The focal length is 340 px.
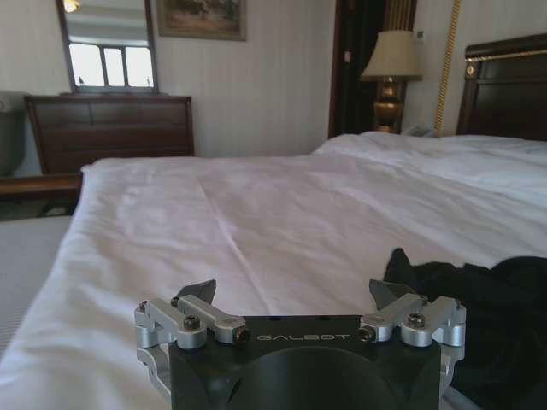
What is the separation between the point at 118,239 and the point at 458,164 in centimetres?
101.8

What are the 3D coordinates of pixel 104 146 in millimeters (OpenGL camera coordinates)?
(-1318, 492, -2602)

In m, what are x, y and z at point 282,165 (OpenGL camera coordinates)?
(0.032, 0.173, -1.310)

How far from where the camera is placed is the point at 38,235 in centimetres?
106.9

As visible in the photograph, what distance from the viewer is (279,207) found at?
2.706 ft

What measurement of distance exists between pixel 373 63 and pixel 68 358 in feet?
8.29

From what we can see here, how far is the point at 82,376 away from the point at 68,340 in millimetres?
66

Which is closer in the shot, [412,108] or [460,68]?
[460,68]

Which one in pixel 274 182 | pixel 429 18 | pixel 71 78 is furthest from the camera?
pixel 71 78

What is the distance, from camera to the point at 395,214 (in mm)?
773

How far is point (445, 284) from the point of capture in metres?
0.43

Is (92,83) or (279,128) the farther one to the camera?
(279,128)

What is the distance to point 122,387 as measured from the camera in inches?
12.37

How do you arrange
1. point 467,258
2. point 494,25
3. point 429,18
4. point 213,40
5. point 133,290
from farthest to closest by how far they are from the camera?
point 213,40, point 429,18, point 494,25, point 467,258, point 133,290

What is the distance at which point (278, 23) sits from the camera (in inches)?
127.81

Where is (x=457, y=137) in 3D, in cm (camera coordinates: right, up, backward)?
(100.0, 39.2, -182.3)

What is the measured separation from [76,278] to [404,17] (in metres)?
2.85

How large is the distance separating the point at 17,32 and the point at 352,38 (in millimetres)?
2892

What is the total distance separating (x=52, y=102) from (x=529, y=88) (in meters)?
3.00

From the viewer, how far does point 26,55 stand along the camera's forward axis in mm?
2640

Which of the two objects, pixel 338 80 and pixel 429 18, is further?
pixel 338 80

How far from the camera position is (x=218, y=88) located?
3236 millimetres

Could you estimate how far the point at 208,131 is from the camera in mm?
3330
